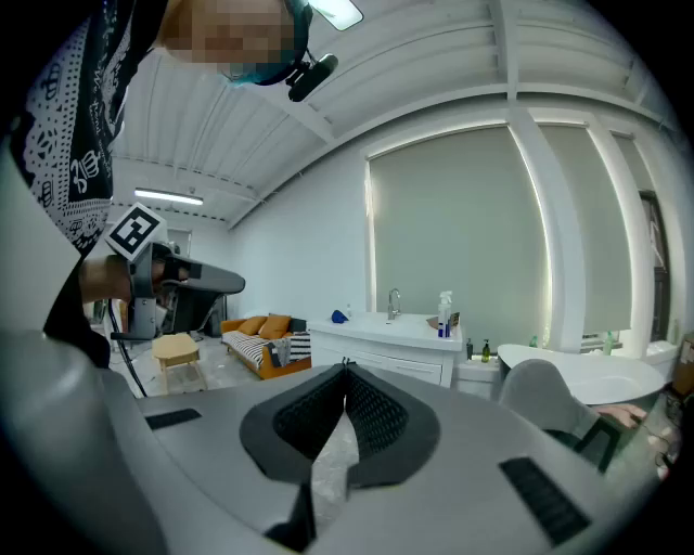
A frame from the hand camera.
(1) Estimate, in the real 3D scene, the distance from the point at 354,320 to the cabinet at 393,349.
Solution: Approximately 0.56 meters
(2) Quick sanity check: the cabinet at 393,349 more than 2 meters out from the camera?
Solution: Nope
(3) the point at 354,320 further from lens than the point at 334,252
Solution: Nope
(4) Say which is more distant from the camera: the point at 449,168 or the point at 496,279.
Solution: The point at 449,168
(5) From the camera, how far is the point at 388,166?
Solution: Approximately 1.54 meters
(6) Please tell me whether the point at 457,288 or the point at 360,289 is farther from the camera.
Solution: The point at 360,289
